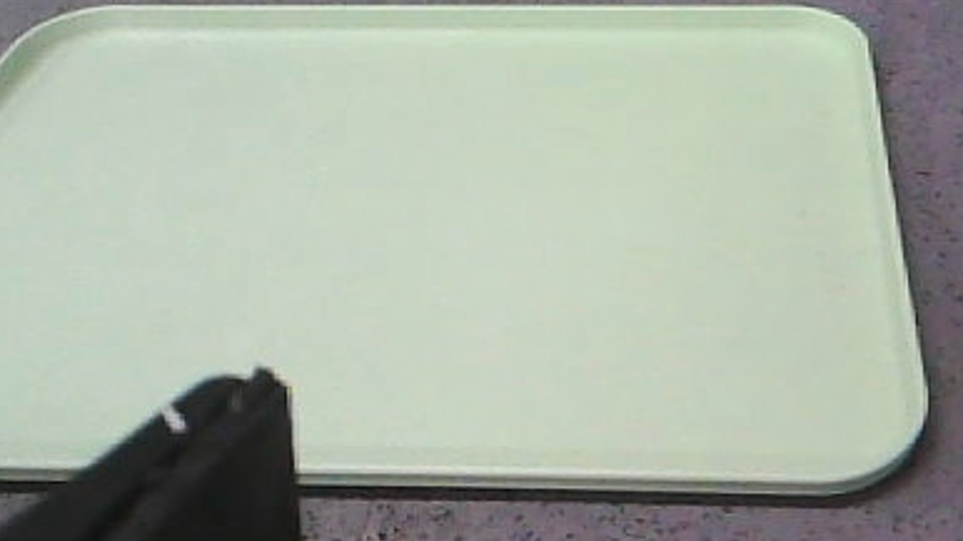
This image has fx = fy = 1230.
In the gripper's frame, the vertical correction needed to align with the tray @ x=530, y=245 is 126 mm down.
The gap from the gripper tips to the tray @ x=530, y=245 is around 326 mm.
